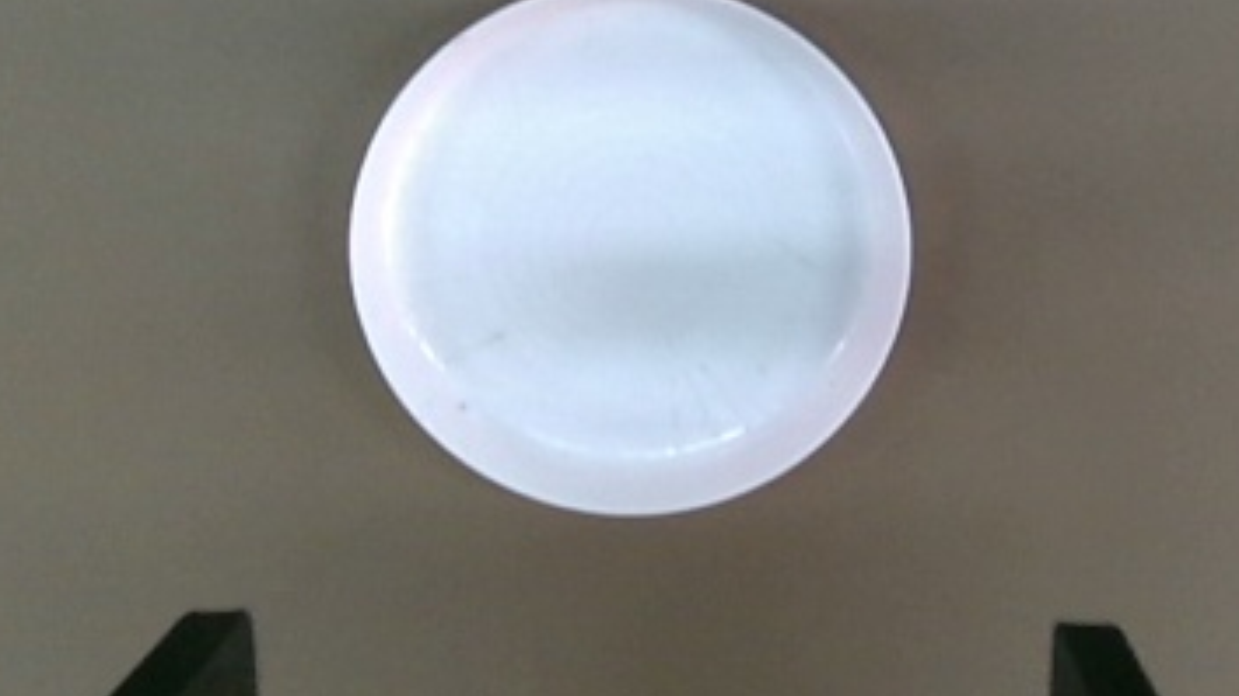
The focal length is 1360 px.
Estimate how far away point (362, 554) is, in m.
0.487
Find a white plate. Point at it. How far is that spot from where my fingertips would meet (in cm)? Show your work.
Where the fingertips would meet: pixel (665, 655), depth: about 16.4 cm
White plate: pixel (631, 211), depth: about 45.8 cm
Forward = object depth - fingertip depth = 45.8 - 16.4 = 29.4 cm
Right of the fingertips: about -3.1 cm
Down from the fingertips: about -4.3 cm
Straight-line distance = sqrt(forward^2 + right^2 + down^2) = sqrt(29.4^2 + (-3.1)^2 + (-4.3)^2) = 29.9 cm
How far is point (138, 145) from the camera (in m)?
0.449
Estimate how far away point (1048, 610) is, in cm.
50.4
